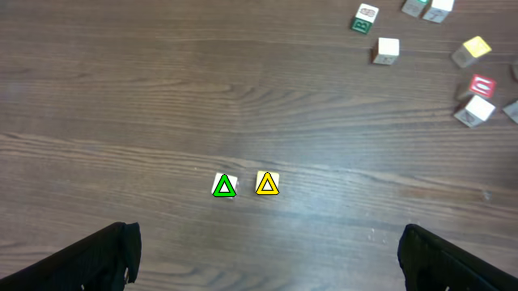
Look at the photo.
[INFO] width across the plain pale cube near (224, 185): 3.5 cm
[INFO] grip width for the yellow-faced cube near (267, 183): 3.1 cm
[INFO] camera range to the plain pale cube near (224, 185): 36.5 cm
